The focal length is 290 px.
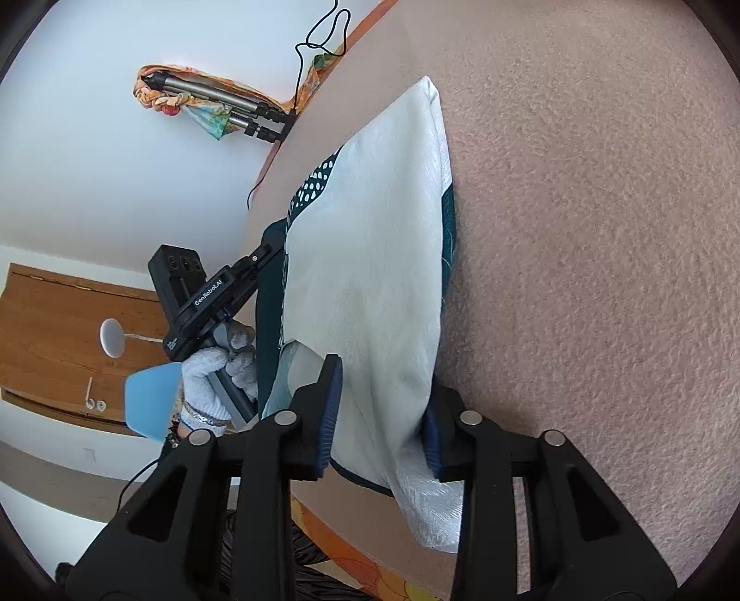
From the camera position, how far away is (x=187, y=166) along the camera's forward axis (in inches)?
23.18

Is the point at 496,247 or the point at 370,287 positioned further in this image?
the point at 370,287

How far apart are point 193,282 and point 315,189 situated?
0.19m

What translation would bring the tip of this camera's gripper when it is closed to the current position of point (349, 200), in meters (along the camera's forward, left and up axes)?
(0.039, 0.015, 0.092)

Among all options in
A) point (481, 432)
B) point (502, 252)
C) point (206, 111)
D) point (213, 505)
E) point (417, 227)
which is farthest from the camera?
point (206, 111)

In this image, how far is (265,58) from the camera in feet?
1.12

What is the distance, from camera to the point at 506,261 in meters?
0.09

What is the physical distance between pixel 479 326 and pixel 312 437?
69 millimetres

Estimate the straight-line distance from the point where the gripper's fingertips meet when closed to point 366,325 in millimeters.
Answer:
21

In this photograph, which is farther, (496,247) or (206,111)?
(206,111)

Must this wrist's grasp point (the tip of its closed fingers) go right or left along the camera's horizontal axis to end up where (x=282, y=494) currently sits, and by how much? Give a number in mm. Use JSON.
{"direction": "left", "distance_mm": 21}

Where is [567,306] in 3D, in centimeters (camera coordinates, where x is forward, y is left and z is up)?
(7.3, -6.1, -0.5)

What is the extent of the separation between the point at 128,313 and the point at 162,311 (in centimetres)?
22.9

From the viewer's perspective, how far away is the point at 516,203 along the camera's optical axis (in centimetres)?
9.3

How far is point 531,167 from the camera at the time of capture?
0.287ft

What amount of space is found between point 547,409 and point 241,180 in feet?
2.71

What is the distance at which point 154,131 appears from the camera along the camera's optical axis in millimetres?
438

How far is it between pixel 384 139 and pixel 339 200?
0.05 metres

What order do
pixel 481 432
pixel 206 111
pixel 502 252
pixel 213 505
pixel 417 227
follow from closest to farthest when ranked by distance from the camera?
pixel 213 505, pixel 481 432, pixel 502 252, pixel 417 227, pixel 206 111

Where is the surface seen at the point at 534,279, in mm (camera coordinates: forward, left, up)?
(84, -55, 4)

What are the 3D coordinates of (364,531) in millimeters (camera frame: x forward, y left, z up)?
(125, 5, -145)

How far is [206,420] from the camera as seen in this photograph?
0.879 feet

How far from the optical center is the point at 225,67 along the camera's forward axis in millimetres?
338

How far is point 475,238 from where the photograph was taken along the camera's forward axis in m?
0.11

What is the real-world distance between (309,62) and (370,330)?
1.612 feet

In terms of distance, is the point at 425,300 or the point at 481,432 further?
the point at 425,300

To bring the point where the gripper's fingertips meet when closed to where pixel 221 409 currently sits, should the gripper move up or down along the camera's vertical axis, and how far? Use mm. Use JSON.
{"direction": "down", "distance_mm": 99}
